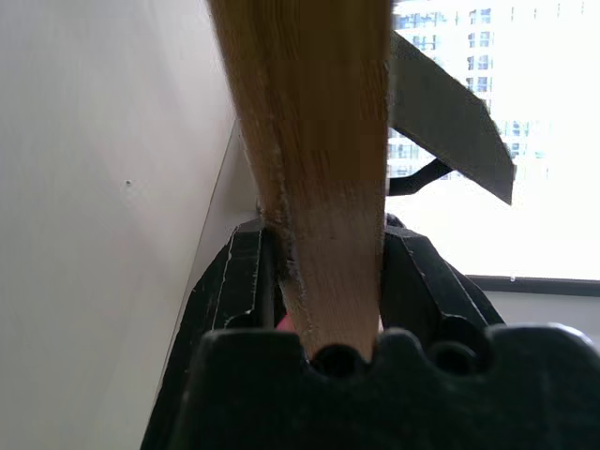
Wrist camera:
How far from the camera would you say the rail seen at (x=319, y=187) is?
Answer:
3 in
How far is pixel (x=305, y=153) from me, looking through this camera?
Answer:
3 in
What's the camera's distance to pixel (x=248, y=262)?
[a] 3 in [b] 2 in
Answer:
a
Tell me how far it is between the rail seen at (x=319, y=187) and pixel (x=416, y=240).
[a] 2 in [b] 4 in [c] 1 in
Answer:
c
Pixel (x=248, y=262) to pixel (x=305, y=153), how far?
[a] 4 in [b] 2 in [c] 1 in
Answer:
c
